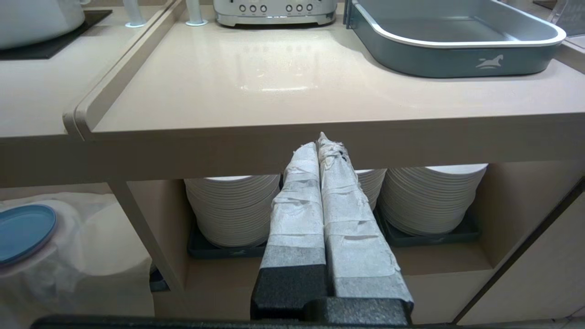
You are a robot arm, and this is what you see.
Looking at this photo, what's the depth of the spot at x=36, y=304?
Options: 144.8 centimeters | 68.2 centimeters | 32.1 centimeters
68.2 centimeters

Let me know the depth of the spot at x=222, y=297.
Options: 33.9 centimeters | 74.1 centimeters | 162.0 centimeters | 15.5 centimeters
74.1 centimeters

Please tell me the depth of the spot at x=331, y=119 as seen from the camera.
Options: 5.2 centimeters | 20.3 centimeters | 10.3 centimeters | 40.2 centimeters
40.2 centimeters

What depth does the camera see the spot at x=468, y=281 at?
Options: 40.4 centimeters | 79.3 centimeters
79.3 centimeters

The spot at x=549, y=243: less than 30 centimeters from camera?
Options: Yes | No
No

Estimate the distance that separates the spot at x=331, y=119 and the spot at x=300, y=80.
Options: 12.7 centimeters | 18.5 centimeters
12.7 centimeters

